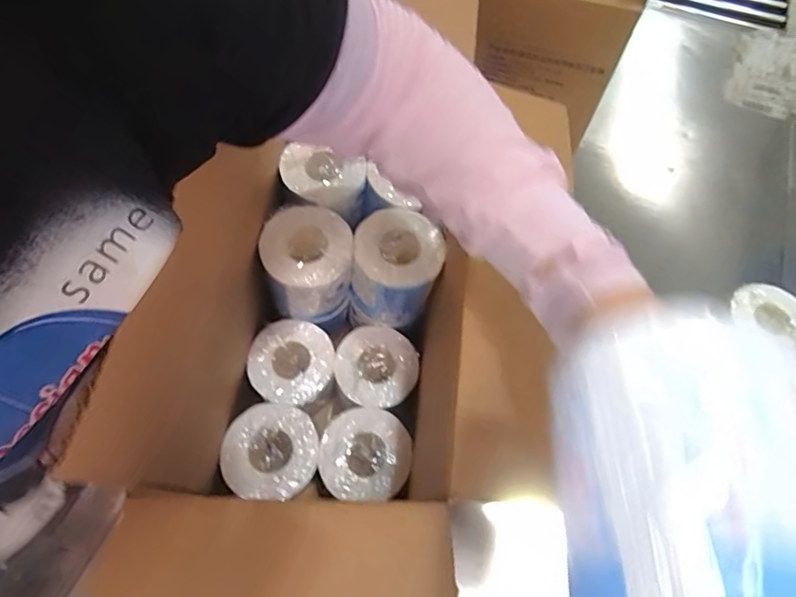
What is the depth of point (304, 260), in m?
0.499
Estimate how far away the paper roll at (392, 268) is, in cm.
55.3
